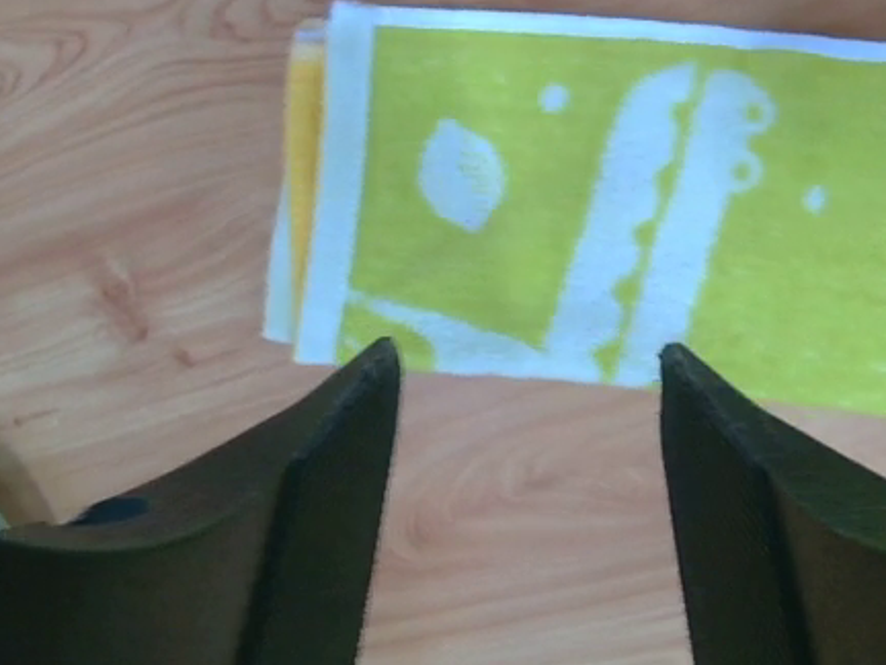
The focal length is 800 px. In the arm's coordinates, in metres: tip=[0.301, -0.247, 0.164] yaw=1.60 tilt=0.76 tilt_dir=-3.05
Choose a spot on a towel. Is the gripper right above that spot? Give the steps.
Towel: pixel (550, 198)
Spot straight below the gripper: (555, 272)
Error right in the image ≈ -0.001 m
Error up in the image ≈ 0.026 m
Image right, in the arm's axes = (cos(yaw), sin(yaw)) = (cos(1.60), sin(1.60)) = (-0.029, 1.000)
Image up, in the arm's axes = (-sin(yaw), cos(yaw)) = (-1.000, -0.029)
Move = error right × image right + error up × image up = -0.001 × (-0.029, 1.000) + 0.026 × (-1.000, -0.029) = (-0.026, -0.002) m
Target = tip + move = (0.301, -0.247) + (-0.026, -0.002) = (0.275, -0.249) m
Distance to move = √((-0.026)² + (-0.002)²) = 0.026 m
Lined up (within 0.02 m)? 0.026 ≥ 0.02, so no
